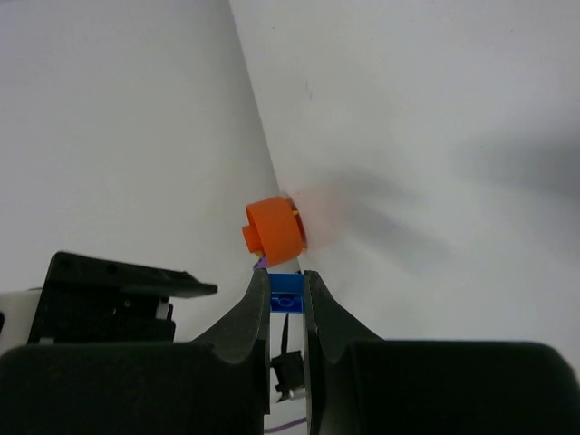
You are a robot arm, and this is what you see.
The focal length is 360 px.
[INFO] the spot at (x=480, y=212) vs the tiny boxy blue brick at (x=285, y=284) closest: the tiny boxy blue brick at (x=285, y=284)
[INFO] the spot at (x=426, y=79) distance from viewpoint: 10.0 inches
[INFO] the spot at (x=466, y=136) compared to the spot at (x=331, y=208), nearer: the spot at (x=466, y=136)
[INFO] depth to the spot at (x=341, y=43): 14.0 inches
